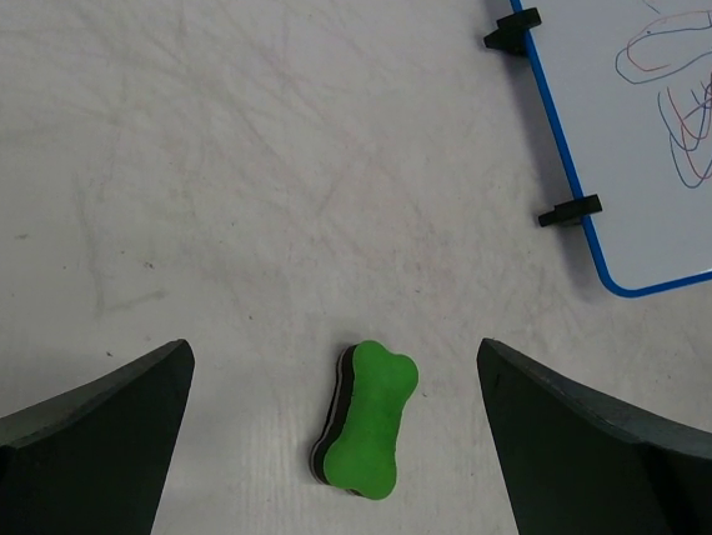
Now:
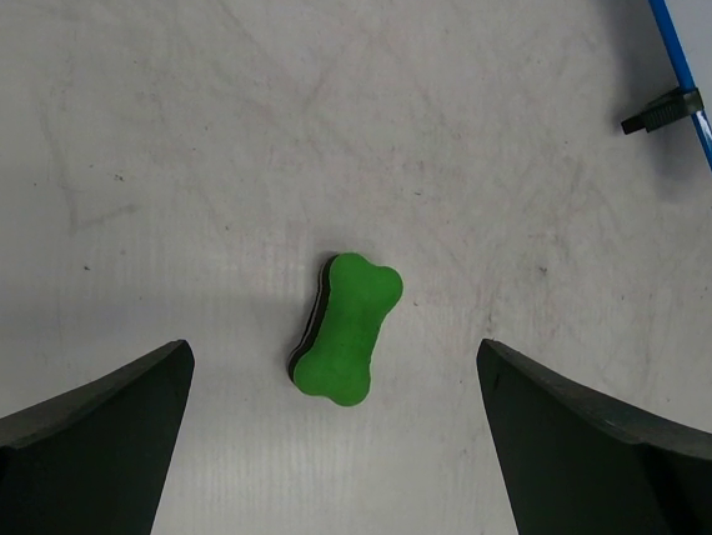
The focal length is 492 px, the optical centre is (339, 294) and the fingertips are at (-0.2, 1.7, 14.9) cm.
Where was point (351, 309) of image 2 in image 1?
[374, 395]
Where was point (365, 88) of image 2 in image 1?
[368, 199]
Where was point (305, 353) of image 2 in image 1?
[333, 441]
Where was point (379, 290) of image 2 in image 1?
[397, 377]
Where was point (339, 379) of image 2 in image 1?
[367, 469]
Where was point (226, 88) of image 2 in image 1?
[251, 190]
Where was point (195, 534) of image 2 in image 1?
out of view
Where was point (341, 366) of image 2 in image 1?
[368, 455]
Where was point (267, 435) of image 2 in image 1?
out of view
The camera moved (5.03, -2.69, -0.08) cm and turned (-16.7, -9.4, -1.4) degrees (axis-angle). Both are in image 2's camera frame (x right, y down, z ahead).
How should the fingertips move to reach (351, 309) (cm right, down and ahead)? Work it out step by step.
Same point in image 1: (374, 395)
Lens distortion: small
With the camera's turn undone = (374, 395) rotated by (16.7, 9.4, 1.4) degrees = (455, 252)
Disparity in x = 455 − 351 = 104 px
Pixels from centre = 455 − 339 = 116 px
Depth = (focal length × move right − pixels from centre × move ahead) / disparity = (492 × 5.03 − 116 × (-0.08)) / 104 = (2474.76 − (-9.28)) / 104 = 2484.04 / 104 = 23.9 cm
Right of the camera = (x − centre x) × depth / focal length = (351 − 339) × 23.9 / 492 = 0.6 cm
Down from the camera = (y − centre y) × depth / focal length = (309 − 294) × 23.9 / 492 = 0.7 cm
From the fingertips = (right, down, depth) − fingertips = (0.6, 0.7, 23.9) − (-0.2, 1.7, 14.9) = (0.8, -1.0, 9.0) cm
Between the fingers? no
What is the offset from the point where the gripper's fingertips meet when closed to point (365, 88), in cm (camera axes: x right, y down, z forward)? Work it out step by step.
Same point in image 1: (368, 199)
Lens distortion: small
With the camera's turn undone = (368, 199) rotated by (16.7, 9.4, 1.4) degrees = (464, 33)
Disparity in x = 464 − 365 = 99 px
Pixels from centre = 464 − 339 = 125 px
Depth = (focal length × move right − pixels from centre × move ahead) / disparity = (492 × 5.03 − 125 × (-0.08)) / 99 = (2474.76 − (-10)) / 99 = 2484.76 / 99 = 25.1 cm
Right of the camera = (x − centre x) × depth / focal length = (365 − 339) × 25.1 / 492 = 1.3 cm
Down from the camera = (y − centre y) × depth / focal length = (88 − 294) × 25.1 / 492 = -10.5 cm
From the fingertips = (right, down, depth) − fingertips = (1.3, -10.5, 25.1) − (-0.2, 1.7, 14.9) = (1.5, -12.2, 10.2) cm
Between the fingers? no
